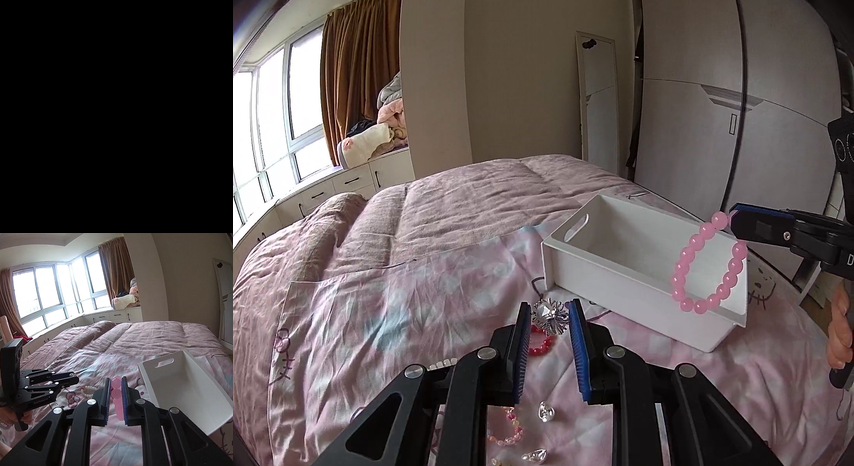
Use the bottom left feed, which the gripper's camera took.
The distance separating the box at (185, 387) and the beads at (116, 394) is roughly thirty-two centimetres.
The beads at (116, 394) is at a depth of eleven centimetres.
From where the picture was taken, the box at (185, 387) is about thirty-one centimetres away.
Measured point to point, pixel (112, 272) and pixel (130, 267) are forty centimetres apart.
Pixel (31, 357) appears at a camera distance of ninety-two centimetres.
